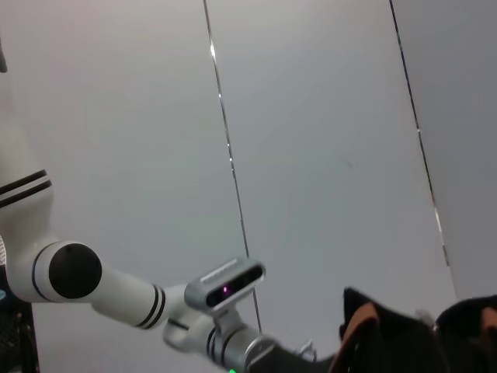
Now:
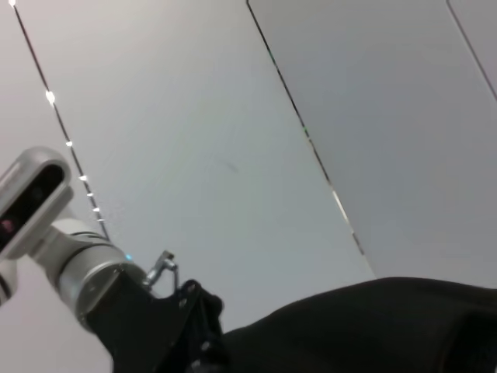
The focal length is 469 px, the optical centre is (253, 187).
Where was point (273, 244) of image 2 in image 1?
[370, 238]
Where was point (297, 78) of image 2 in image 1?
[425, 98]
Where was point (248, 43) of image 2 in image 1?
[386, 59]
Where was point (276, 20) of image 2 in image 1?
[418, 44]
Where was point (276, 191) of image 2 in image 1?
[383, 193]
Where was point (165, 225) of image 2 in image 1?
[284, 200]
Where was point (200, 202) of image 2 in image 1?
[316, 188]
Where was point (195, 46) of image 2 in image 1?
[340, 53]
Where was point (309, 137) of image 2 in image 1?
[422, 152]
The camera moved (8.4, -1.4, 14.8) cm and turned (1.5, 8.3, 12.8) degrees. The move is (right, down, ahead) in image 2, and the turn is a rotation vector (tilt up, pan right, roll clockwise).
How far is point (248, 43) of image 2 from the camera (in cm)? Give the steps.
Same point in image 1: (386, 59)
Lens distortion: small
Without the rotation = (386, 59) rotated by (-1.5, -8.3, -12.8) degrees = (286, 57)
Shift in x = 286 − 248 = 38 px
Pixels from centre = 286 − 253 = 33 px
Depth = (focal length × move right − pixels from centre × move ahead) ÷ shift = (469 × 8.4 − 33 × 14.8) ÷ 38 = (3939.6 − 488.4) ÷ 38 = 3451.2 ÷ 38 = 90.8 cm
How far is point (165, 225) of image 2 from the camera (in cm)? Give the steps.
Same point in image 1: (284, 200)
Lens distortion: small
Without the rotation = (284, 200) rotated by (-1.5, -8.3, -12.8) degrees = (220, 213)
Shift in x = 220 − 165 = 55 px
Pixels from centre = 220 − 253 = -33 px
Depth = (focal length × move right − pixels from centre × move ahead) ÷ shift = (469 × 8.4 − (-33) × 14.8) ÷ 55 = (3939.6 − (-488.4)) ÷ 55 = 4428 ÷ 55 = 80.5 cm
